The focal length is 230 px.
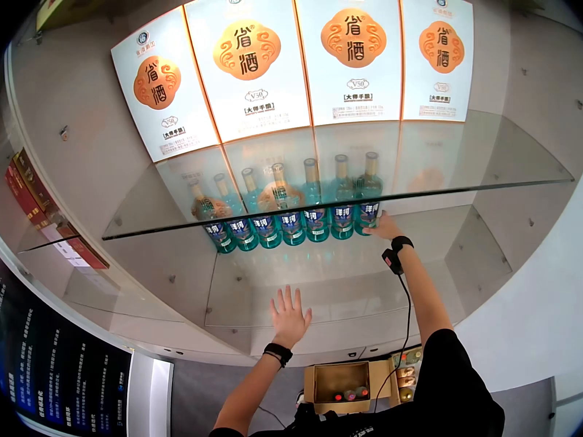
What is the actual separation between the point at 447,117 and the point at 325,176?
0.349 m

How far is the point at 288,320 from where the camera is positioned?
19.77 inches

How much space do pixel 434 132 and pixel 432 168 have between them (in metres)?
0.087

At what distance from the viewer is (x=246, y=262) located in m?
0.812

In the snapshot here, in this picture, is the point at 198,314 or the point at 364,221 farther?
the point at 364,221

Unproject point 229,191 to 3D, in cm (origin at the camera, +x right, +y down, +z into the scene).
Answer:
(-16.6, -7.1, 58.5)

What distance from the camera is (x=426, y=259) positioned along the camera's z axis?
3.148ft

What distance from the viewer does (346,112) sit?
0.363m

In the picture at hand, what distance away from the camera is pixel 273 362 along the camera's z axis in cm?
39.1

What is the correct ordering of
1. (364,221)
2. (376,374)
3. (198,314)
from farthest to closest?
1. (376,374)
2. (364,221)
3. (198,314)

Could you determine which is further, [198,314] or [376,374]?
[376,374]

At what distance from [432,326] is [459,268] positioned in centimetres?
75.5

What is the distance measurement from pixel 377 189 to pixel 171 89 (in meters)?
0.529

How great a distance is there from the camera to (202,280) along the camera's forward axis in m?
0.610

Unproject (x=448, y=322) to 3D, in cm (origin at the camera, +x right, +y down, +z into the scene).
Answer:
(25.7, 17.2, 27.5)

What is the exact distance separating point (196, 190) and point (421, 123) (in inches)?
22.52

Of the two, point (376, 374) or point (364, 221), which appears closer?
point (364, 221)

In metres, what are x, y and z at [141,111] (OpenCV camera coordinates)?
(-0.299, -0.212, 0.333)

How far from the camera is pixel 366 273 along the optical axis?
0.844 meters

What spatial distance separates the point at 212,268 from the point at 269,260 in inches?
8.43

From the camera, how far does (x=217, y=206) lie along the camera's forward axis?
0.507m

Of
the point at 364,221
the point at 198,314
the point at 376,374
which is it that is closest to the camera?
the point at 198,314

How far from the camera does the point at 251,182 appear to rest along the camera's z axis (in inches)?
21.93
